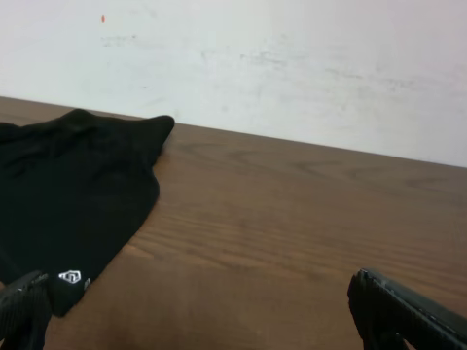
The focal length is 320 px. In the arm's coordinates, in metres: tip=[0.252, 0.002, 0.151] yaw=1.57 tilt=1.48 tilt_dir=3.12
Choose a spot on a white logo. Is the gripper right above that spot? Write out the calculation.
White logo: at (71, 276)
Spot straight below the gripper: below the picture
Offset right in the picture ~ -0.089 m
Offset up in the picture ~ 0.125 m
Picture right, in the arm's axes = (cos(yaw), sin(yaw)) = (cos(1.57), sin(1.57)) = (0.001, 1.000)
Picture up, in the arm's axes = (-sin(yaw), cos(yaw)) = (-1.000, 0.001)
Move = offset right * picture right + offset up * picture up = -0.089 * (0.001, 1.000) + 0.125 * (-1.000, 0.001) = (-0.125, -0.089) m
New position = tip + move = (0.252, 0.002) + (-0.125, -0.089) = (0.127, -0.087) m
Distance to move = sqrt((-0.125)**2 + (-0.089)**2) = 0.153 m
Lined up (within 0.02 m)? 0.153 >= 0.02, so no
